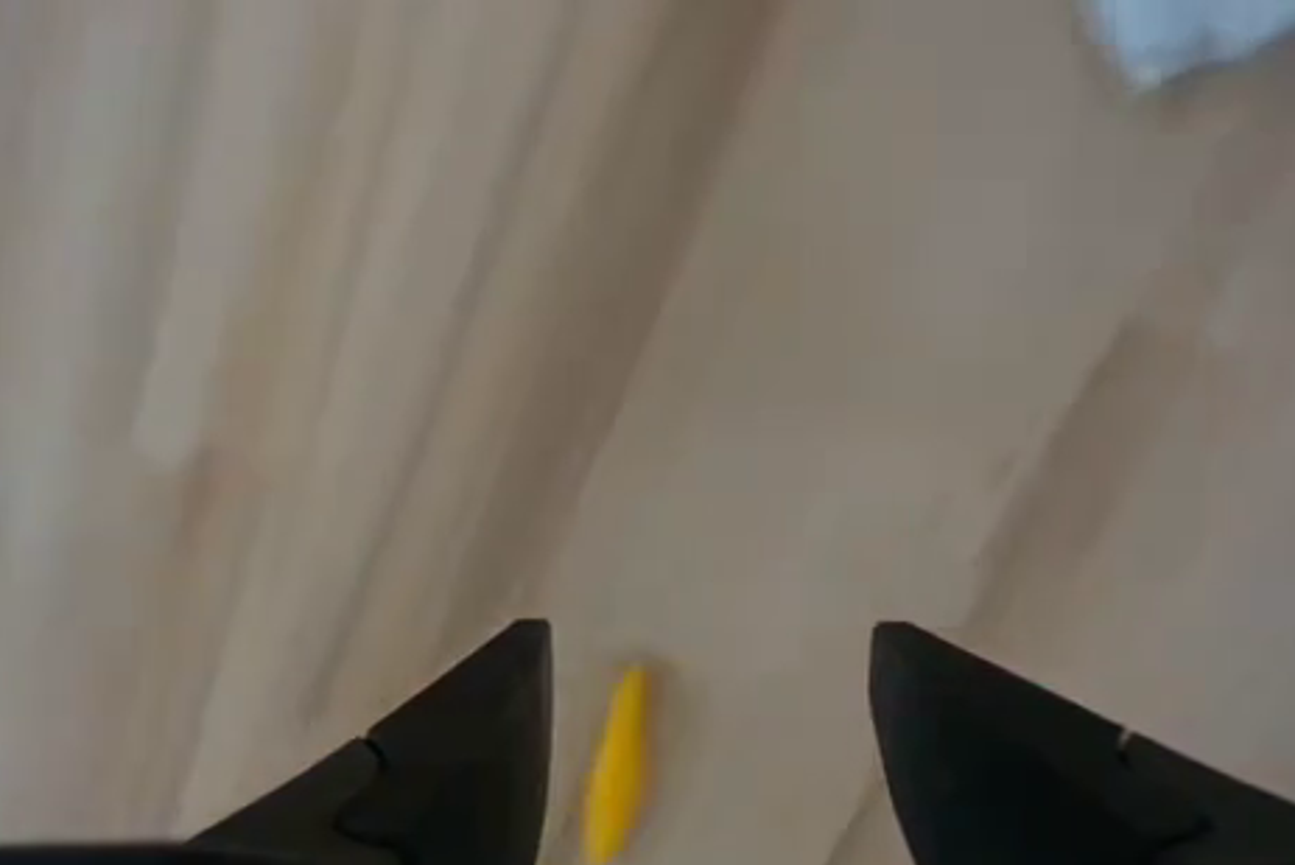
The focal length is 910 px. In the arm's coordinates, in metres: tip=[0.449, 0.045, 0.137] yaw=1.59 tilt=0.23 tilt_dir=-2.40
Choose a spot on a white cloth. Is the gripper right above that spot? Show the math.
White cloth: pixel (1167, 40)
Spot straight below the gripper: (748, 488)
Error right in the image ≈ 0.095 m
Error up in the image ≈ 0.107 m
Image right, in the arm's axes = (cos(yaw), sin(yaw)) = (cos(1.59), sin(1.59)) = (-0.019, 1.000)
Image up, in the arm's axes = (-sin(yaw), cos(yaw)) = (-1.000, -0.019)
Move = error right · image right + error up · image up = 0.095 · (-0.019, 1.000) + 0.107 · (-1.000, -0.019) = (-0.109, 0.093) m
Target = tip + move = (0.449, 0.045) + (-0.109, 0.093) = (0.340, 0.138) m
Length of the move = √((-0.109)² + 0.093²) = 0.143 m
Lined up (within 0.02 m)? 0.143 ≥ 0.02, so no
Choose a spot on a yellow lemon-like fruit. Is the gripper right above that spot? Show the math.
Yellow lemon-like fruit: pixel (619, 765)
Spot straight below the gripper: (748, 488)
Error right in the image ≈ -0.037 m
Error up in the image ≈ -0.085 m
Image right, in the arm's axes = (cos(yaw), sin(yaw)) = (cos(1.59), sin(1.59)) = (-0.019, 1.000)
Image up, in the arm's axes = (-sin(yaw), cos(yaw)) = (-1.000, -0.019)
Move = error right · image right + error up · image up = -0.037 · (-0.019, 1.000) + (-0.085) · (-1.000, -0.019) = (0.086, -0.035) m
Target = tip + move = (0.449, 0.045) + (0.086, -0.035) = (0.535, 0.010) m
Length of the move = √(0.086² + (-0.035)²) = 0.093 m
Lined up (within 0.02 m)? 0.093 ≥ 0.02, so no
